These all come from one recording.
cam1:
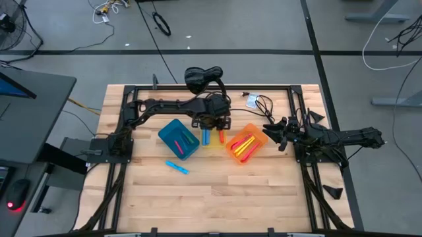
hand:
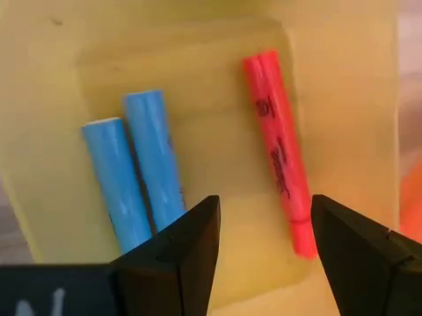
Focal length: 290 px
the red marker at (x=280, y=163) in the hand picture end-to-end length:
4.7 in
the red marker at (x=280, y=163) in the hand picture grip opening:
0.6 in
